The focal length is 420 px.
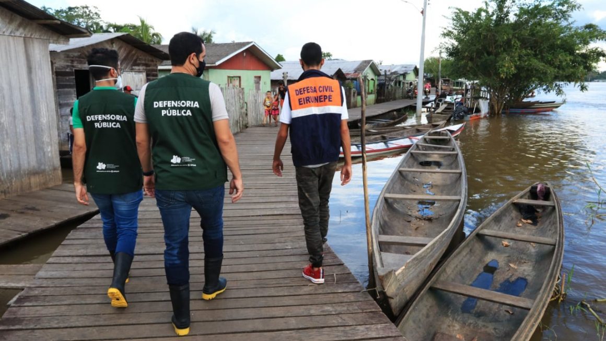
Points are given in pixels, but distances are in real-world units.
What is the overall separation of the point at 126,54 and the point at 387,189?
9.18m

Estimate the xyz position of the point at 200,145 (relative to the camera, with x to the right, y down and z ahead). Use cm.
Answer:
(-67, -16, 272)

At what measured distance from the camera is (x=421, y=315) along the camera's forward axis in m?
4.13

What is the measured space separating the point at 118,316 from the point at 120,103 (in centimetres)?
161

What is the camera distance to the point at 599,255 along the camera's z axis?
6.89m

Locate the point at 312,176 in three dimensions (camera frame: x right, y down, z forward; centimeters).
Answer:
(8, 5, 357)

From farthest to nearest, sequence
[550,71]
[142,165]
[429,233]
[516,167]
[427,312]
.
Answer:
[550,71], [516,167], [429,233], [427,312], [142,165]

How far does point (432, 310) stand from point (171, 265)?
2.79 m

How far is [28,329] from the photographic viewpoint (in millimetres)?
3002

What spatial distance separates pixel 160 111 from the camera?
2.62 meters

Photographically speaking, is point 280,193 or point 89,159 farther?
point 280,193

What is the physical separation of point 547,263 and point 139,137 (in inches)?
196

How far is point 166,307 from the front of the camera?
10.8 feet

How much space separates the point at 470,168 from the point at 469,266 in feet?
30.2

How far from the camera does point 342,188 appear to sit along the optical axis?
1104 cm

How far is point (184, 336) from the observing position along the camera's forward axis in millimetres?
2938

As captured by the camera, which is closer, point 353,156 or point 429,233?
point 429,233

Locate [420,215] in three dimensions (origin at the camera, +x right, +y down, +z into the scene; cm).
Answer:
(192, 73, 679)

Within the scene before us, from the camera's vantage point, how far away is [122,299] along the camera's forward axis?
3.17 m

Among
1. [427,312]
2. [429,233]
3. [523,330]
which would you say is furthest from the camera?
[429,233]

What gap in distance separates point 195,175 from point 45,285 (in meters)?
2.07

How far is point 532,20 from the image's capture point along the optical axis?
2744 cm

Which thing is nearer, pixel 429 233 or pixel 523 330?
pixel 523 330
